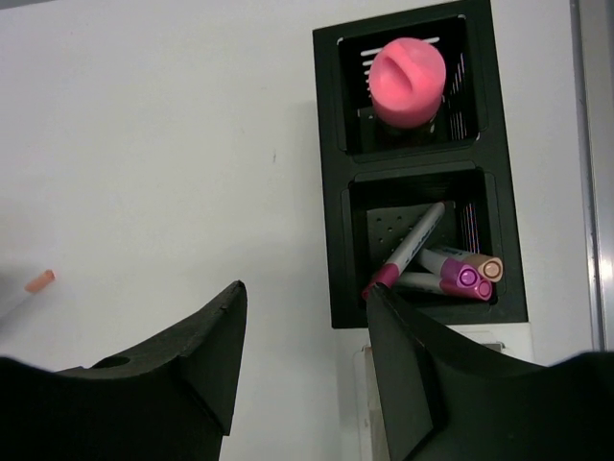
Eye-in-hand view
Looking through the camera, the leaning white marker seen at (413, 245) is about ten inches away.
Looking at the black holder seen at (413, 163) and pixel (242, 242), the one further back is pixel (242, 242).
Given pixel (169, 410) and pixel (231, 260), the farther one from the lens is pixel (231, 260).
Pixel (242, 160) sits fifteen inches from the camera.
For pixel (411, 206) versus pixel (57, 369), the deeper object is pixel (57, 369).
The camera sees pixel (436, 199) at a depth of twelve inches.
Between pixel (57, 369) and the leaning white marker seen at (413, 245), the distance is sixteen inches.
